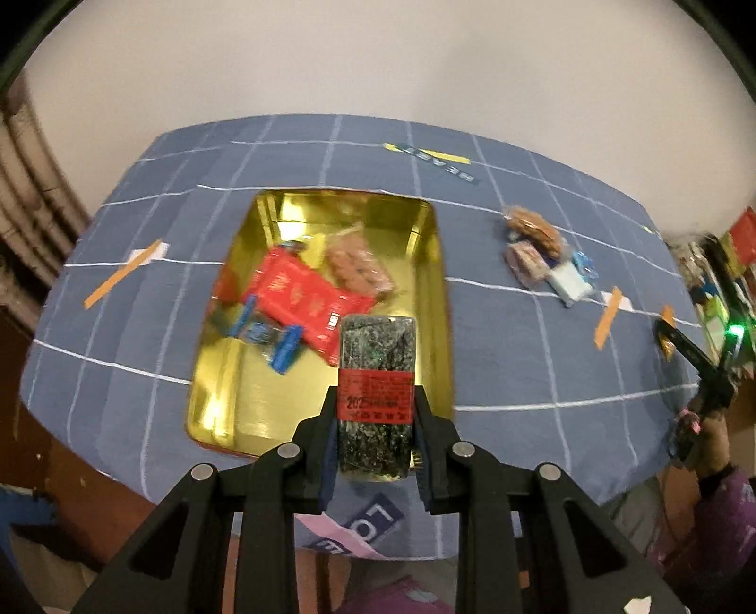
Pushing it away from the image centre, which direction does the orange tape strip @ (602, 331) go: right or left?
right
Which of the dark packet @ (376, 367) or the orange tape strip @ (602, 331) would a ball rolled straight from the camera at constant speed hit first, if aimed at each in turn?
the dark packet
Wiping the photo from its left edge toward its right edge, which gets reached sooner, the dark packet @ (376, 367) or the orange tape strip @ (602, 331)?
the dark packet
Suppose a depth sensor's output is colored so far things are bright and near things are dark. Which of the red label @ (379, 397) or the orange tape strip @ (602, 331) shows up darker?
the red label
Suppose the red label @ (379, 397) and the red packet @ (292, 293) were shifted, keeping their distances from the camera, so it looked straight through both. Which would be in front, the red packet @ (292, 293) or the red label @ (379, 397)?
the red label
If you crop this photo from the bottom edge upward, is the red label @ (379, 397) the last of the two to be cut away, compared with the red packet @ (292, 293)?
no
